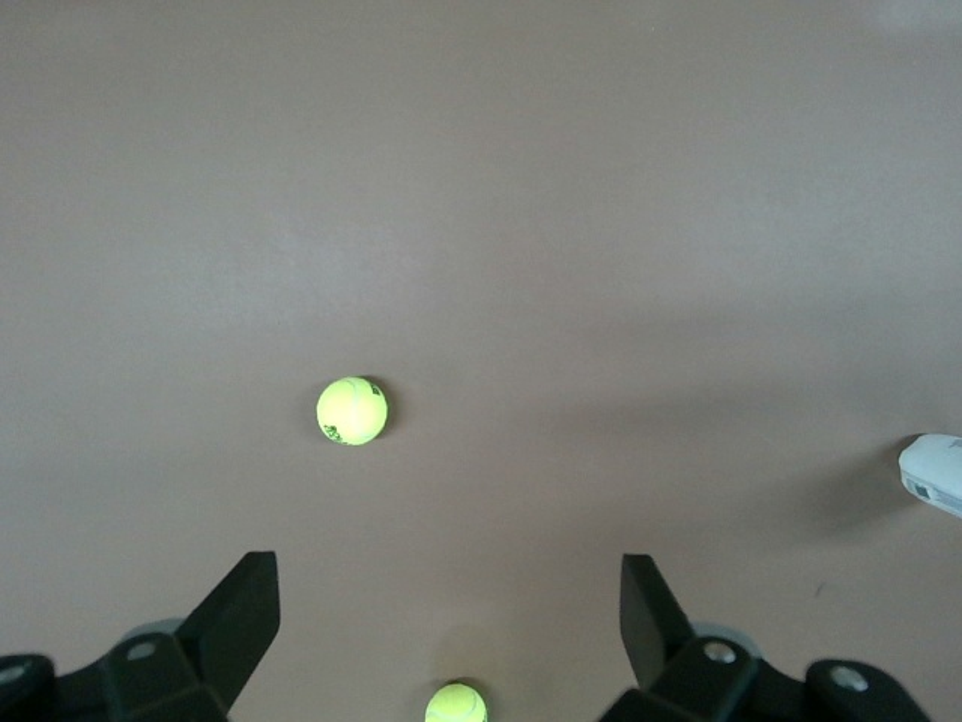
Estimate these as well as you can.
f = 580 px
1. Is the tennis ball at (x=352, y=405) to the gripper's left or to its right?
left
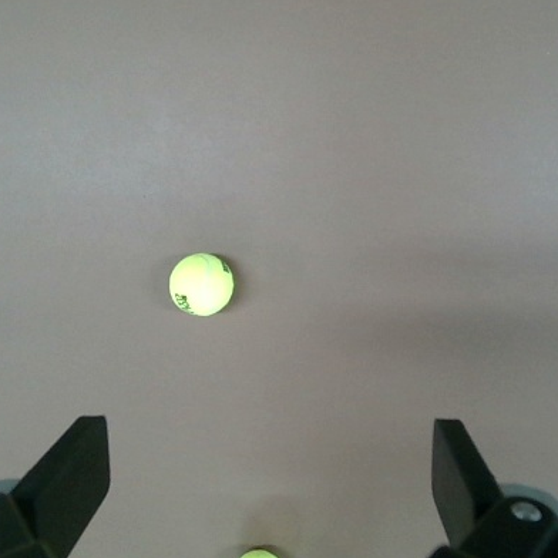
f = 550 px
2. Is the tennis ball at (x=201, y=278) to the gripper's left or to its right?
left
